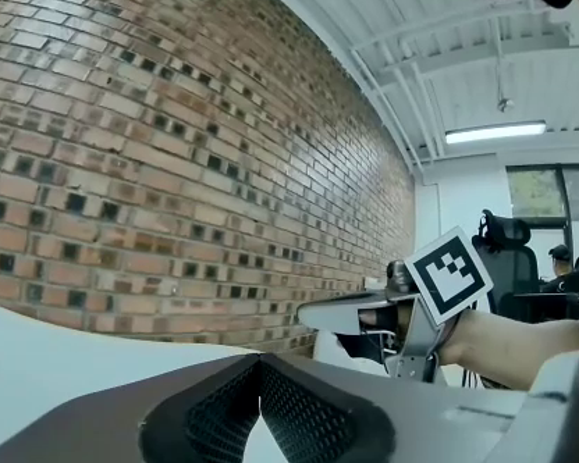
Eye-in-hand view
Prompt: Which is closer to the camera if you compare the spot at (189, 384) and the spot at (393, 136)? Use a full sentence.
Response: Between the spot at (189, 384) and the spot at (393, 136), the lens is nearest to the spot at (189, 384).

Prompt: The spot at (425, 123) vs the spot at (398, 339): is the first one nearer the camera?
Response: No

Prompt: What margin of depth does the spot at (312, 284) have over the spot at (119, 92)? Use a full sentence.
Response: The difference in camera distance, the spot at (312, 284) minus the spot at (119, 92), is 625 millimetres.

Prompt: What's the camera's distance to the spot at (155, 296)? Use a full sentence.
Response: The distance between the lens and the spot at (155, 296) is 492 millimetres.

